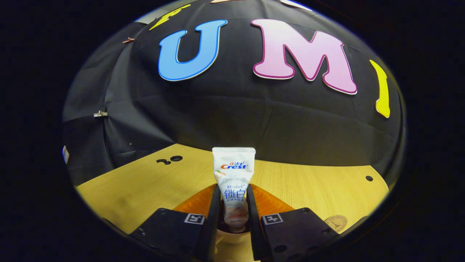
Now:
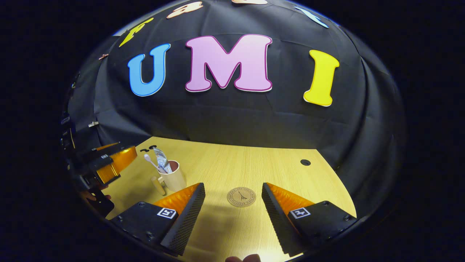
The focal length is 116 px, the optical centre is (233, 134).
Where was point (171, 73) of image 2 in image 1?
[227, 53]
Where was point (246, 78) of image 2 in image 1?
[334, 74]
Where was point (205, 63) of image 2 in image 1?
[284, 45]
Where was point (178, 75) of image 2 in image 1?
[239, 56]
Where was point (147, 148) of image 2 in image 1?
[168, 159]
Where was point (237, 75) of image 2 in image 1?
[325, 68]
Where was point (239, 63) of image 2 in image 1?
[324, 56]
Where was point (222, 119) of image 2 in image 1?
[300, 126]
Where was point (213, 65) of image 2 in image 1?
[295, 50]
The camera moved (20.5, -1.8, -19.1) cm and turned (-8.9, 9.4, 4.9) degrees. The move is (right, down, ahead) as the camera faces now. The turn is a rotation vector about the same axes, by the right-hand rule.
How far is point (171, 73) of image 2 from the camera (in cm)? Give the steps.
In image 1: (227, 53)
Lens distortion: too large to triangulate
Depth by eye: about 41.6 cm
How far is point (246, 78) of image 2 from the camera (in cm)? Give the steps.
In image 1: (334, 74)
Lens distortion: too large to triangulate
Depth by eye: about 40.9 cm
